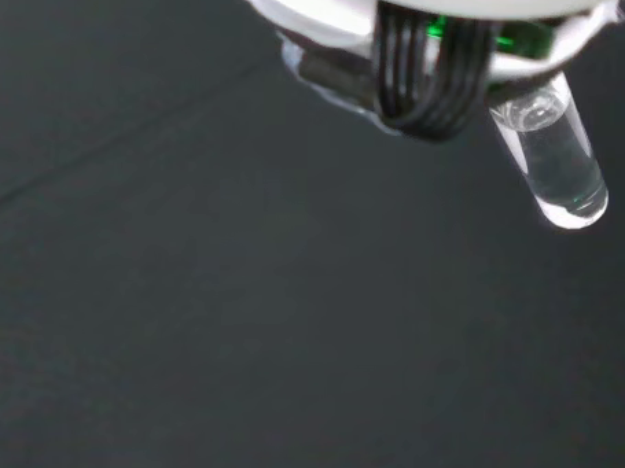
> How far from the camera would you say pixel (154, 435) is?
1. 0.060 m 2. 0.219 m 3. 0.115 m 4. 0.419 m
4.
> How far from the camera would you say pixel (13, 319) is?
1. 0.477 m 2. 0.255 m 3. 0.136 m
1.
> How far from the camera would you say pixel (493, 288) is?
1. 0.866 m 2. 0.453 m
2.
> How far from the camera would you say pixel (614, 334) is?
1. 0.670 m 2. 0.272 m 3. 1.052 m 4. 0.427 m
4.
> How far from the camera would you say pixel (547, 239) is?
1. 1.998 m 2. 0.470 m 3. 0.228 m 4. 0.969 m
2.
> How far from the camera would you say pixel (436, 271) is?
1. 0.170 m 2. 0.465 m 3. 0.281 m
2.
> depth from camera for pixel (371, 433)
1. 0.683 m 2. 0.144 m 3. 0.406 m 4. 0.241 m
3.
> Distance from pixel (493, 288) to pixel (371, 433)?
1. 0.061 m 2. 0.107 m
2.
